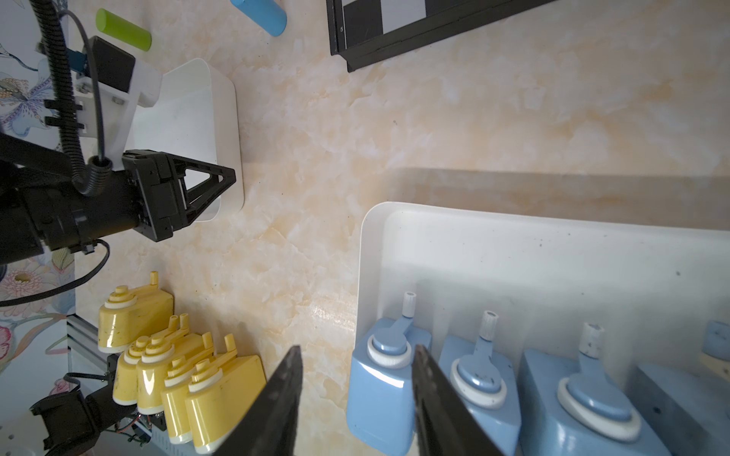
> Can you estimate how far pixel (233, 195) is from pixel (298, 253)? Report lengths in cm. A rough figure will do. Format: JSON
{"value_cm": 11}
> what is distance of pixel (464, 259) to the camera
Report lengths in cm. A rough figure will do. Format: JSON
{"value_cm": 23}
> Tell me if pixel (298, 253) is nearer to the camera than 50 centimetres. Format: JSON
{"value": true}
> How far is pixel (273, 60) from me, looking through this camera? Report lengths in cm. A rough figure will do. Format: JSON
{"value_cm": 31}
> closest to cam between pixel (414, 17) and pixel (233, 195)? Format: JSON
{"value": "pixel (414, 17)"}
> From the camera, how far is pixel (488, 115)? Report lengths in cm. A rough figure will do. Format: JSON
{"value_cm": 22}
> Give the depth of pixel (609, 269) relative to the camera. Report lengths in cm. A rough figure will do. Format: JSON
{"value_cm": 19}
> Find the real distance, not the image one, between pixel (464, 259) and pixel (273, 60). Report lengths in cm. A rough figure will do. Format: JSON
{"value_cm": 30}
